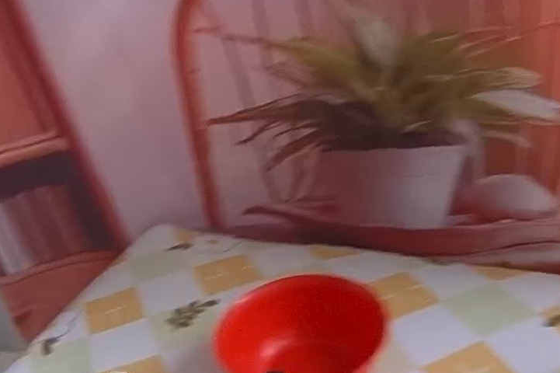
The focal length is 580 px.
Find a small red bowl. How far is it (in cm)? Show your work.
Pixel: (311, 329)
Edge pixels: (230, 307), (373, 359)
Size in pixels = √((373 - 230)² + (359 - 307)²) = 152 px
Physical size ≈ 10.9 cm
Distance = focal length × physical size / size in pixels = 580 × 10.9 / 152 = 41.6 cm
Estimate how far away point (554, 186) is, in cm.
48.9
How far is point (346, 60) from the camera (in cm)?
49.0
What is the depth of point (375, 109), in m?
0.516
